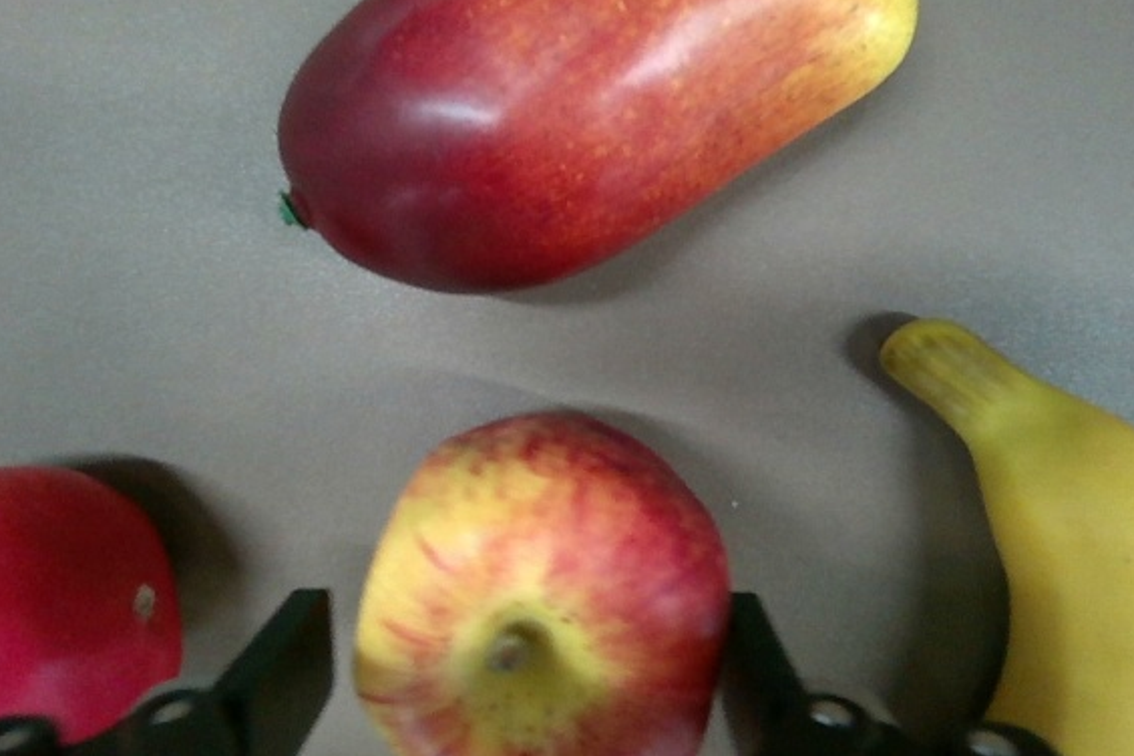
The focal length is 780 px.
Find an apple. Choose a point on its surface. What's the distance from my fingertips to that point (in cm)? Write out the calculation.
Where the fingertips would meet: pixel (524, 645), depth ≈ 16.4 cm
Apple: pixel (541, 622), depth ≈ 12.9 cm
Forward = object depth - fingertip depth = 12.9 - 16.4 = -3.5 cm
Right of the fingertips ≈ 0.5 cm
Down from the fingertips ≈ -1.7 cm
Total distance = sqrt(forward^2 + right^2 + down^2) = sqrt((-3.5)^2 + 0.5^2 + (-1.7)^2) = 3.9 cm
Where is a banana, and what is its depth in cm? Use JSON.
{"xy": [1100, 523], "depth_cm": 14.8}
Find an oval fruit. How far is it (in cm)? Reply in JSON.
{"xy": [644, 25], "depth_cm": 12.3}
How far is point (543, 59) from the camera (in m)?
0.123
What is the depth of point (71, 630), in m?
0.148
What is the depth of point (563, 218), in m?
0.134
